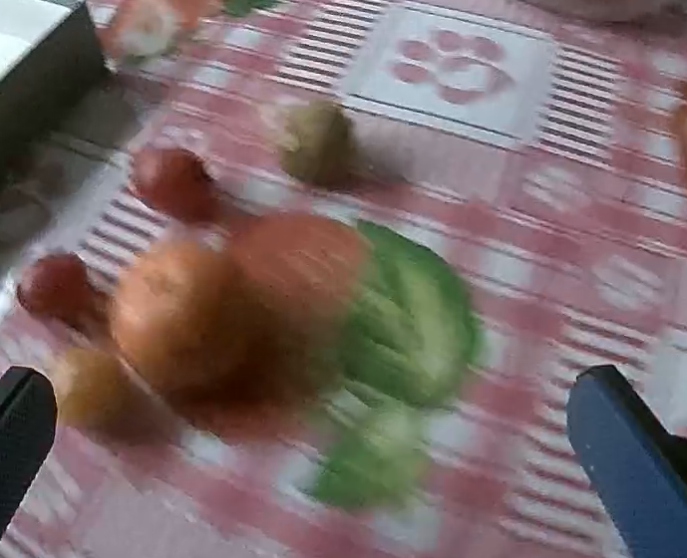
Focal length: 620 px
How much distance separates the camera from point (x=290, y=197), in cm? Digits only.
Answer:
19.9
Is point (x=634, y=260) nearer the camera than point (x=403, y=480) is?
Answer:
no
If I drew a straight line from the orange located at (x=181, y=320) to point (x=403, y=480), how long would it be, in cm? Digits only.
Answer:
6.8
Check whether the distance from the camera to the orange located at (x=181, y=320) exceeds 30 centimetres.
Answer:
no
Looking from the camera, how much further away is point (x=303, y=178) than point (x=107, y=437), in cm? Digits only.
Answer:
3.5
